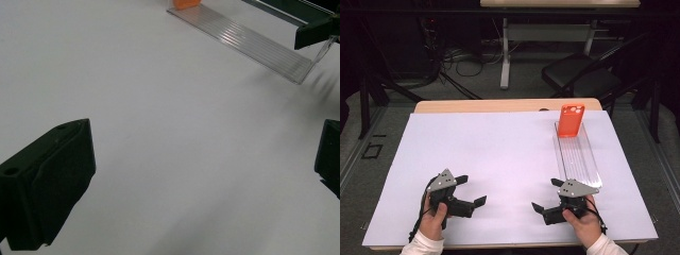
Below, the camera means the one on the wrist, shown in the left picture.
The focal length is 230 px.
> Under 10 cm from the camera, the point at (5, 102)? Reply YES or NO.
NO
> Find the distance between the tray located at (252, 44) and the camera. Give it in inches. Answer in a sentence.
In camera coordinates, the tray located at (252, 44) has a depth of 14.2 in.
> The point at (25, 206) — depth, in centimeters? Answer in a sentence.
Measured from the camera, the point at (25, 206) is 6.1 cm away.
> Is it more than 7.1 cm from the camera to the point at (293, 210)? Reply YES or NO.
YES
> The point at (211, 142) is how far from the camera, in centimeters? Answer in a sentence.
The camera sees the point at (211, 142) at a depth of 20.9 cm.
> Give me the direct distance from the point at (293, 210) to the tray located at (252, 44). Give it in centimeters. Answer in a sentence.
Measured point to point, the point at (293, 210) and the tray located at (252, 44) are 27.7 cm apart.
